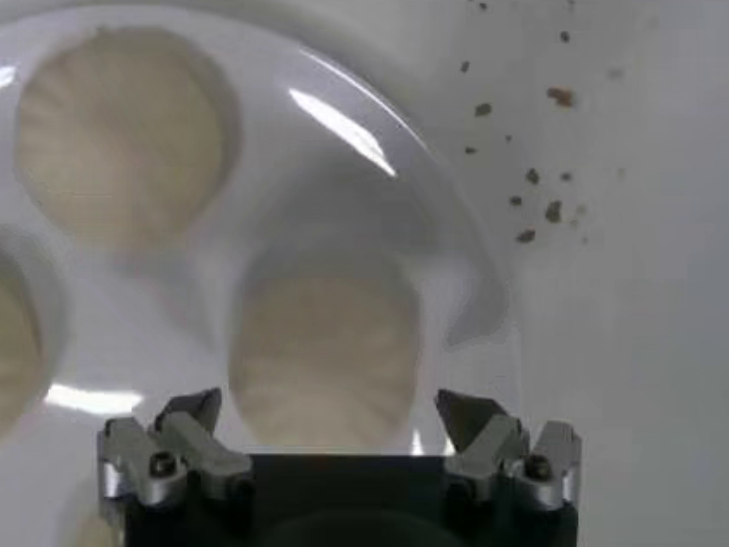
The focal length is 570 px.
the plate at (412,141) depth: 259 millimetres.
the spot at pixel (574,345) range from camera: 289 millimetres.
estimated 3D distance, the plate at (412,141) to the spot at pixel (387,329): 86 millimetres.
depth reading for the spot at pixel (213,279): 247 millimetres.
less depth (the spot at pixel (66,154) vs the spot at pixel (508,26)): The spot at pixel (66,154).
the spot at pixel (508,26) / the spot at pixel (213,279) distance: 182 millimetres.
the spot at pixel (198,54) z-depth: 231 millimetres.
